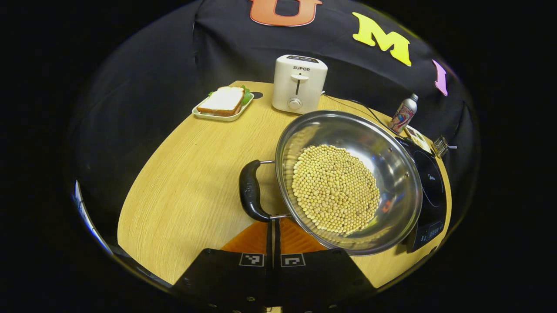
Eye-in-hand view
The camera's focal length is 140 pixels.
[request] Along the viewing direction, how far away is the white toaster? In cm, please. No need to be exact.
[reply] 25 cm.
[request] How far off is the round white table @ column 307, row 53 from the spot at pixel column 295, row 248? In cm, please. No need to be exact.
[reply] The camera can't see the round white table from here.
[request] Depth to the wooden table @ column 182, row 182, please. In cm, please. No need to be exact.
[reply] 18 cm.
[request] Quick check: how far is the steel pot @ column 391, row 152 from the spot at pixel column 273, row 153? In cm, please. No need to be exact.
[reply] 24 cm.
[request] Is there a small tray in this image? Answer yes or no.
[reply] Yes.
